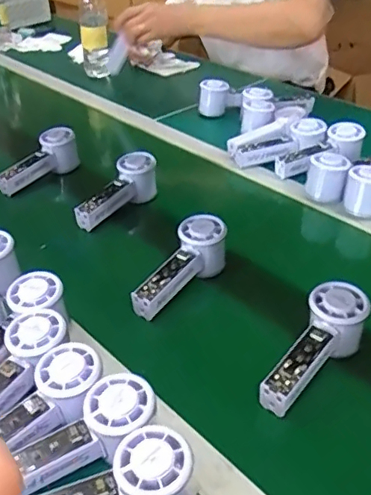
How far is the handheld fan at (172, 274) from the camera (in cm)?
65.5
